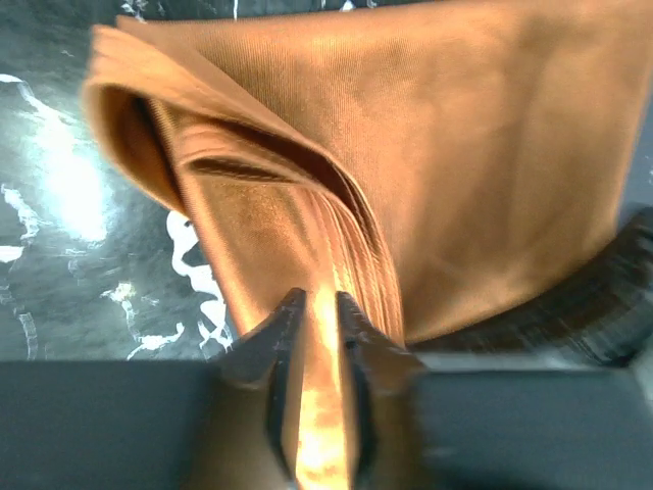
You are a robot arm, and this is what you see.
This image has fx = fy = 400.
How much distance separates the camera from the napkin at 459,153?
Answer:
Close to 15.9 cm.
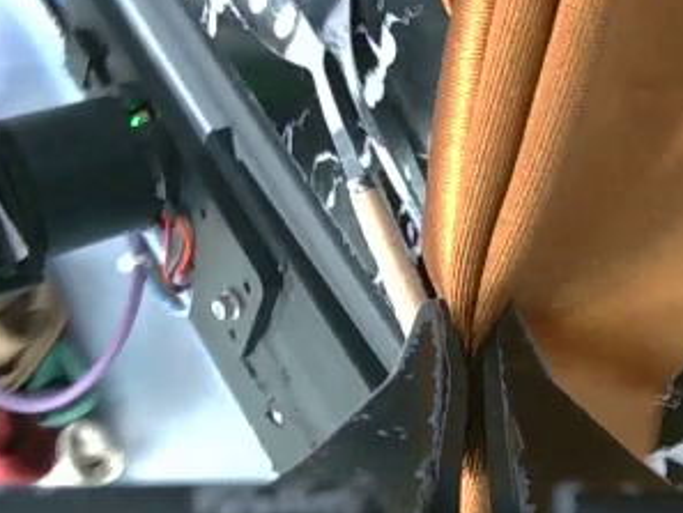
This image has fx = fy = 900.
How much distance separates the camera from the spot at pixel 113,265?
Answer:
Close to 57.5 cm.
